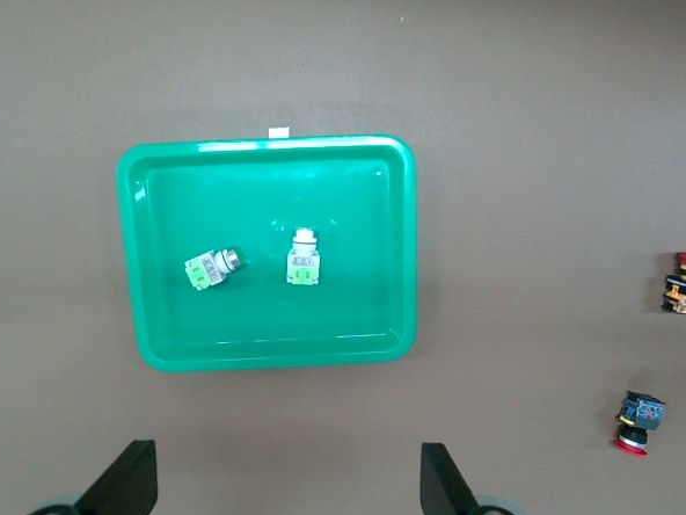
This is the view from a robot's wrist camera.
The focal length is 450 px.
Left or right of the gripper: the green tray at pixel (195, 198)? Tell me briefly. Measured against the claw, the green tray lies left.
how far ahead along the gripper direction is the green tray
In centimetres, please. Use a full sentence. The remaining forward travel before the fingers are even with the green tray is 37.9 cm.
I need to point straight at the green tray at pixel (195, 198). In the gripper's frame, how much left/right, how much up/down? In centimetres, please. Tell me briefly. You'd move 13.6 cm to the left and 12.8 cm up.
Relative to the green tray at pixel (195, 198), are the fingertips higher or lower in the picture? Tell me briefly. In the picture, the fingertips appear lower than the green tray at pixel (195, 198).
